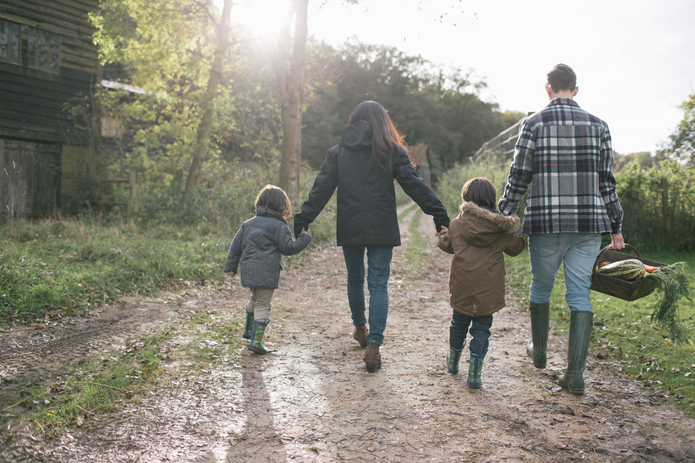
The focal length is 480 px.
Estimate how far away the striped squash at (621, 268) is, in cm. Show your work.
Edges: (597, 272), (642, 263)
True size ~ 31.7 cm
Size in the image = sqrt((642 - 597)**2 + (272 - 263)**2) = 46 px
Depth = focal length * true size / size in the image = 480 * 31.7 / 46 = 330.8 cm
